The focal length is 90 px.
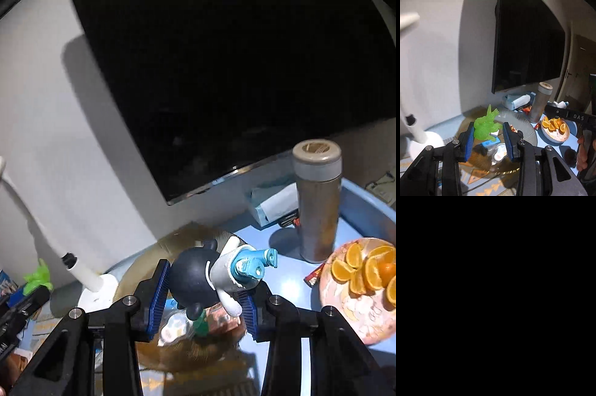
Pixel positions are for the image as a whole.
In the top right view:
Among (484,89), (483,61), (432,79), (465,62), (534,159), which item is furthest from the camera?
(484,89)

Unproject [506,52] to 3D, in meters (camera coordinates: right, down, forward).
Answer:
(0.031, -0.150, 0.277)

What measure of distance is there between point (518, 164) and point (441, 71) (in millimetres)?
388

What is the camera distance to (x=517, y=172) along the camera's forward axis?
0.229 meters

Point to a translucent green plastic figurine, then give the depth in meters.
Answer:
[485,128], 0.118 meters

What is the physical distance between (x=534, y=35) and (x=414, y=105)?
0.562m

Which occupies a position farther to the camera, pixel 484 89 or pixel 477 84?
pixel 484 89

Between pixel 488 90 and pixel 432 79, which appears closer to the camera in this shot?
pixel 432 79

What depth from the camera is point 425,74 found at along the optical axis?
0.749 feet

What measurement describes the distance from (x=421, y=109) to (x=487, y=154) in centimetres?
29.2

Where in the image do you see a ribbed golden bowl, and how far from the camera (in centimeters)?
[525,128], 35.0 centimeters

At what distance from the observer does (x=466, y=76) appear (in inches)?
13.33

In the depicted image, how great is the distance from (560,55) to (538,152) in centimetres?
87.8

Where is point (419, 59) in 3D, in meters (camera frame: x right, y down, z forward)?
(-0.237, -0.124, 0.194)

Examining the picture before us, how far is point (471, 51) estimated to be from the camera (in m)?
0.302

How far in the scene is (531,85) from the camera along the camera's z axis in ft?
2.182

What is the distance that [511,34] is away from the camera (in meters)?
0.255

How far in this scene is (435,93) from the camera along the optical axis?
0.923ft

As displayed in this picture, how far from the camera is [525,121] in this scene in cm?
35.9
